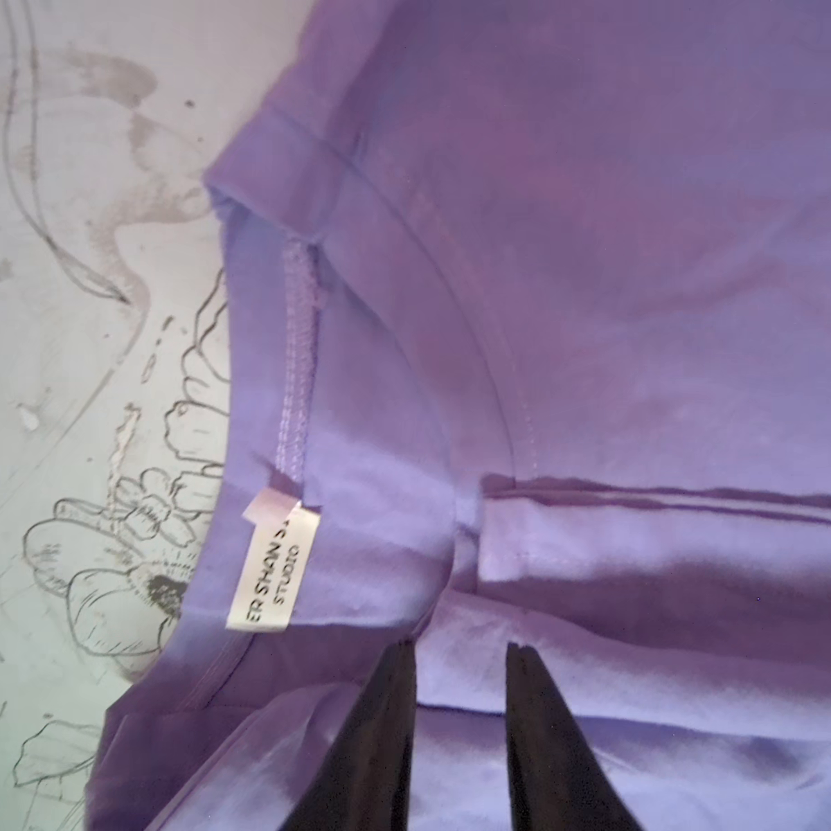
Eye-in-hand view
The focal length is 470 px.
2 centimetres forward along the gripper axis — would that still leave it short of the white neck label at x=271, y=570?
yes

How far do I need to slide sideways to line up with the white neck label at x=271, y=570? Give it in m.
0.06 metres left, approximately.

